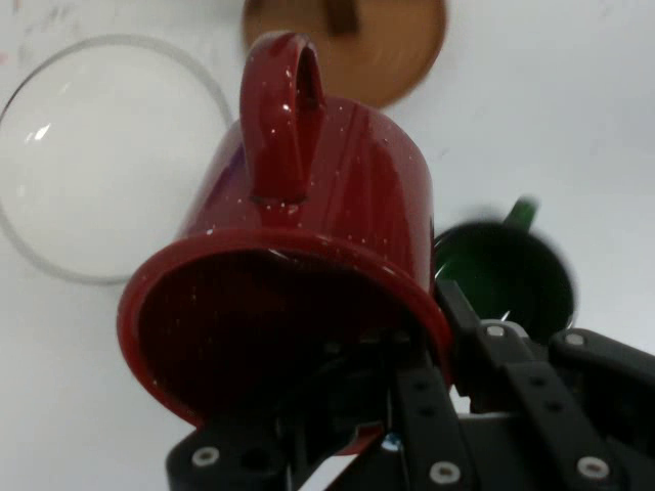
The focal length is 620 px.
Need depth of the spot at (554, 452) from the camera. (in meters)
0.096
What's the range from the camera to the spot at (73, 339)? (in meters)
0.453
Depth reading at the spot at (615, 224)? (in meters)
0.431
Which is more close to camera, the spot at (311, 236) or the spot at (490, 285)?
spot at (311, 236)
Depth estimate for the spot at (8, 108), please. (in meters)
0.473
what depth is the spot at (305, 27) at
(in meters)
0.458
